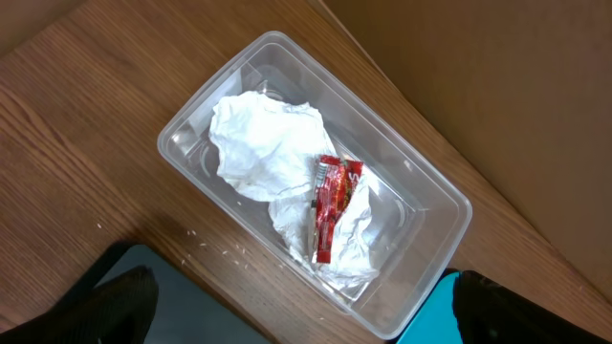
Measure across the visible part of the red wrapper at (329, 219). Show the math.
Actual size ~ 13.1 cm
Edge pixels: (322, 262), (341, 159)
Apparent size = sqrt((341 - 322)**2 + (262 - 159)**2) = 105 px
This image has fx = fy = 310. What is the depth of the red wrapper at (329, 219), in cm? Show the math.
Distance = focal length * actual size / apparent size = 310 * 13.1 / 105 = 38.7 cm
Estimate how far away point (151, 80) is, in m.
0.402
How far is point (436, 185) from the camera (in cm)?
36.5
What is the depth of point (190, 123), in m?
0.329
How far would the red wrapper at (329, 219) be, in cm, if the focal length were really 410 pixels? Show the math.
Distance = focal length * actual size / apparent size = 410 * 13.1 / 105 = 51.2 cm
